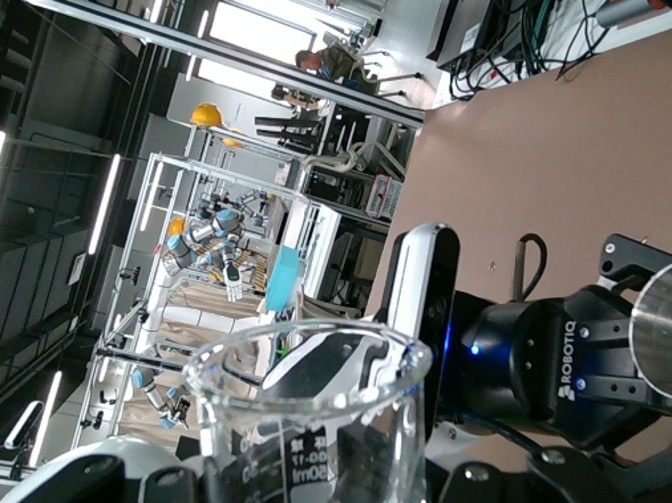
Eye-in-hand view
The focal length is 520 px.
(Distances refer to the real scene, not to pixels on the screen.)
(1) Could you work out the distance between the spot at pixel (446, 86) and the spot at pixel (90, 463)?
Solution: 127.0 cm
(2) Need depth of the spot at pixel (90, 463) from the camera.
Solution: 10.5 cm
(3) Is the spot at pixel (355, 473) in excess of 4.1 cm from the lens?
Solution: yes
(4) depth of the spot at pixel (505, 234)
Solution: 77.5 cm
